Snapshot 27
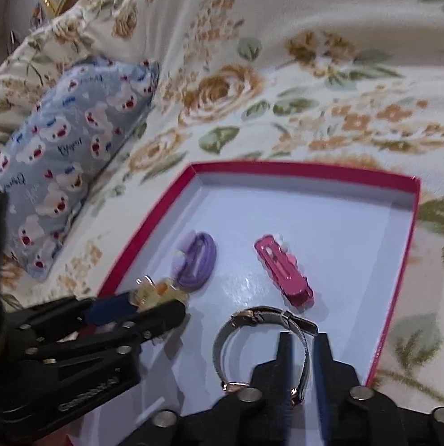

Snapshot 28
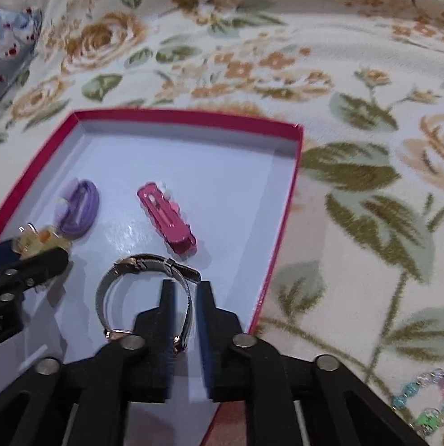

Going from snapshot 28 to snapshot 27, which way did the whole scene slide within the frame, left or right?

Right

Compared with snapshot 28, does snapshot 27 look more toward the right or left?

Left

